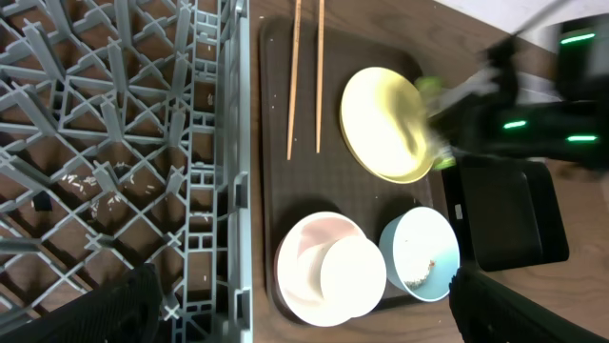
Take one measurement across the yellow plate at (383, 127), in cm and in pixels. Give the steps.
True span ≈ 17.8 cm
Opposite edges: (375, 68), (392, 181)
Span in pixels = √((392 − 375)² + (181 − 68)²) = 114 px
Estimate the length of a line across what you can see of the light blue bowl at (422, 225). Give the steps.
True span ≈ 12.0 cm
Opposite edges: (408, 212), (434, 300)
Span in pixels = √((434 − 408)² + (300 − 212)²) = 92 px
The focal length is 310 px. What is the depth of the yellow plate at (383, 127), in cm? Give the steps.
Depth = focal length × true span ÷ span in pixels = 310 × 17.8 ÷ 114 = 48.4 cm
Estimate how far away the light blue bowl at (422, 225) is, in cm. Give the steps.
Depth = focal length × true span ÷ span in pixels = 310 × 12.0 ÷ 92 = 40.4 cm
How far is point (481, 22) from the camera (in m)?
0.701
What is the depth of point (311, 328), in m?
0.363
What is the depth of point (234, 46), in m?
0.314
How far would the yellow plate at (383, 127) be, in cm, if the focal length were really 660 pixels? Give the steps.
Depth = focal length × true span ÷ span in pixels = 660 × 17.8 ÷ 114 = 103.1 cm
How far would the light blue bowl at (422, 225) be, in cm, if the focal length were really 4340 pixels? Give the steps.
Depth = focal length × true span ÷ span in pixels = 4340 × 12.0 ÷ 92 = 566.1 cm
